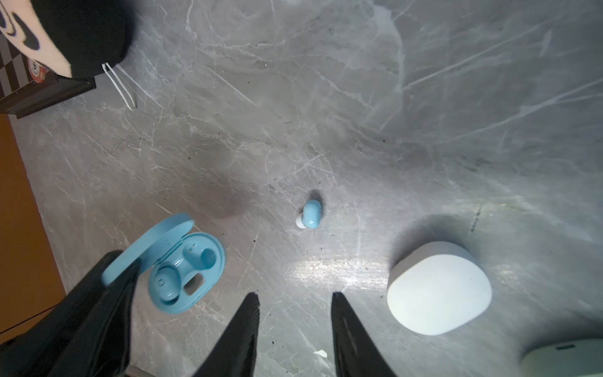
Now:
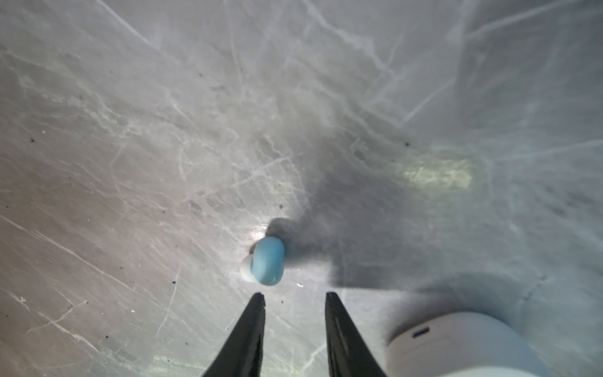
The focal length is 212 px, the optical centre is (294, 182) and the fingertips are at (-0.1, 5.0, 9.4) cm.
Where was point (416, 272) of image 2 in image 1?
[401, 218]
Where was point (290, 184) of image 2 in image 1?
[324, 169]
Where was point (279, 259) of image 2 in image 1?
[317, 212]
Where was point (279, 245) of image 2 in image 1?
[318, 205]
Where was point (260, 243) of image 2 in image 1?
[307, 204]
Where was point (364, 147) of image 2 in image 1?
[361, 144]
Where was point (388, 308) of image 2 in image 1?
[388, 246]
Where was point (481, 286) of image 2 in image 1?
[442, 224]
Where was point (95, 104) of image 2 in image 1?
[225, 136]
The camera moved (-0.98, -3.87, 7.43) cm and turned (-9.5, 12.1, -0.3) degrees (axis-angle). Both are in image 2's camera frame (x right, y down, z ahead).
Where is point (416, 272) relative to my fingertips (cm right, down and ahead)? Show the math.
Match in image 1: (401, 218)
Lens distortion: small
Corrected for the turn = (401, 218) rotated by (9.5, -12.1, 0.3) degrees = (348, 181)
Parallax in y = 181 - 272 = -91 px
Pixels from centre = 181 - 182 = -1 px
Depth = (focal length * move down - pixels from centre * move ahead) / parallax = (212 * (-3.87) - (-1) * 7.43) / (-91) = (-820.44 - (-7.43)) / (-91) = -813.01 / (-91) = 8.9 cm
Right of the camera: about 5.1 cm
Down from the camera: about 3.6 cm
From the fingertips = (right, down, depth) - fingertips = (5.1, 3.6, 8.9) - (-0.1, 5.0, 9.4) = (5.2, -1.4, -0.5) cm
Would the fingertips close on that exact spot? no
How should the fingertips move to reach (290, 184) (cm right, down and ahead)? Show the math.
Match in image 1: (324, 169)
Lens distortion: small
Corrected for the turn = (324, 169) rotated by (9.5, -12.1, 0.3) degrees = (279, 133)
Parallax in y = 133 - 184 = -51 px
Pixels from centre = 133 - 182 = -49 px
Depth = (focal length * move down - pixels from centre * move ahead) / parallax = (212 * (-3.87) - (-49) * 7.43) / (-51) = (-820.44 - (-364.07)) / (-51) = -456.37 / (-51) = 8.9 cm
Right of the camera = (x - centre x) * depth / focal length = (290 - 294) * 8.9 / 212 = -0.2 cm
Down from the camera = (y - centre y) * depth / focal length = (184 - 182) * 8.9 / 212 = 0.1 cm
From the fingertips = (right, down, depth) - fingertips = (-0.2, 0.1, 8.9) - (-0.1, 5.0, 9.4) = (-0.1, -4.9, -0.5) cm
Would the fingertips close on that exact spot? no
